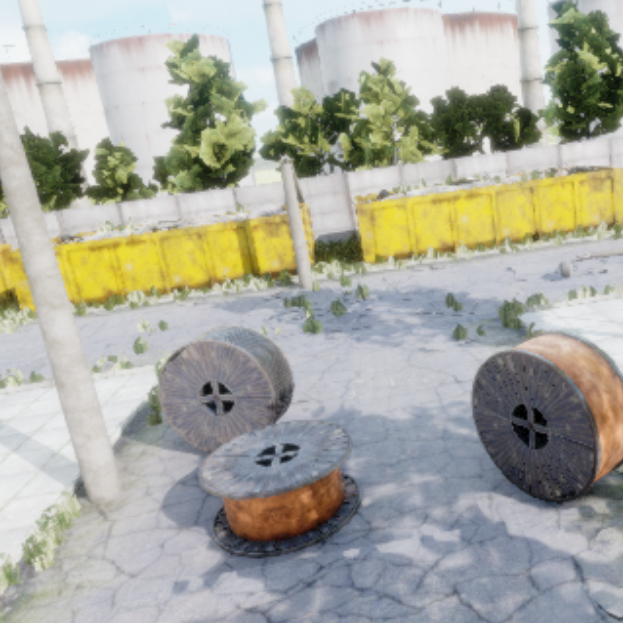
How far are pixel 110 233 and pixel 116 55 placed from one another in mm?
39147

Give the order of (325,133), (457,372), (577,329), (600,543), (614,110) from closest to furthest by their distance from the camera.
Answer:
(600,543)
(457,372)
(577,329)
(614,110)
(325,133)

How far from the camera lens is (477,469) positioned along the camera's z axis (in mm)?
9055

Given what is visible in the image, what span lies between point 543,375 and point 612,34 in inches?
1326

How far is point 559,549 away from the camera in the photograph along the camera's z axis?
6.96 meters

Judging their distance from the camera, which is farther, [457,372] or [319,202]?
[319,202]

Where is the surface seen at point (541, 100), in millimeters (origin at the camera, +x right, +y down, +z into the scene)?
(22894, -20953, 58277)

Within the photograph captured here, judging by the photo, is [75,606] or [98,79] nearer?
[75,606]

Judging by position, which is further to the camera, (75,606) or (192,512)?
(192,512)

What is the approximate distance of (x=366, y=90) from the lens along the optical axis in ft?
111

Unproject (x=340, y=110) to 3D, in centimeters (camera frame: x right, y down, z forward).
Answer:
(196, -1186, 3684)

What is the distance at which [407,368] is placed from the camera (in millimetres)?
13794

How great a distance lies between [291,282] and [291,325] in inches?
245

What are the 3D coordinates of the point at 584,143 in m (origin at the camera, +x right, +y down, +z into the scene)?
(14.87, -9.15, 31.57)

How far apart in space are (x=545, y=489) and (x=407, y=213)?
19.4 meters

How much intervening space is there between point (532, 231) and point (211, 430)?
1918 cm

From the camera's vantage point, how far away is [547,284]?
61.0 feet

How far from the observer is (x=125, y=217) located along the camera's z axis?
3442 cm

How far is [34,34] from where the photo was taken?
6075 cm

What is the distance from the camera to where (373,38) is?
5858 centimetres

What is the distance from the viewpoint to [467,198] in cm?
2572

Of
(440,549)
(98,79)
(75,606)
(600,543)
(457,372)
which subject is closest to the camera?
(600,543)

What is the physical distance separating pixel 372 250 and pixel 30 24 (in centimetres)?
4892
